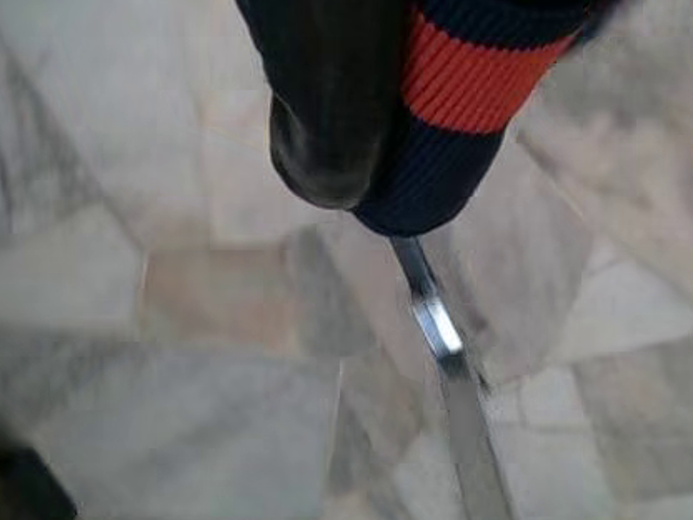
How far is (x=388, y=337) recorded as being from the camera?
0.80 m

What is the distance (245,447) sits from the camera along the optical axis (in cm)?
85.9

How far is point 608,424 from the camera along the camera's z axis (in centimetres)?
84.6

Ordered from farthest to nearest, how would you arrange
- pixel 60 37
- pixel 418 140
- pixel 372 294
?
pixel 372 294
pixel 60 37
pixel 418 140

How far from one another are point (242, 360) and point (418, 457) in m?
0.26

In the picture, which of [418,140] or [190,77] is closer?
[418,140]

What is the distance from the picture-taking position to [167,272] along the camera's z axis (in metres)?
0.77

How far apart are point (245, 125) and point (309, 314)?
23.1 centimetres

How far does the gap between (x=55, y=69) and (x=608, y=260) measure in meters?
0.63

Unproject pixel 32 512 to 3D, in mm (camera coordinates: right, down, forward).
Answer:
(-368, 295, 804)

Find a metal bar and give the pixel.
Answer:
(470, 474)

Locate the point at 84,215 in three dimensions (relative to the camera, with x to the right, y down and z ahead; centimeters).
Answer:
(-29.0, -4.9, 74.4)

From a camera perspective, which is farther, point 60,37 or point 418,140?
point 60,37

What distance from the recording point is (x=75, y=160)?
71.6cm

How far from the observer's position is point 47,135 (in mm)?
706

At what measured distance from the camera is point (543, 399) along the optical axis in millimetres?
831

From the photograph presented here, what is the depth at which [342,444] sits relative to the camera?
2.819 ft

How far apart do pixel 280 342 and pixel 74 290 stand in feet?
0.80
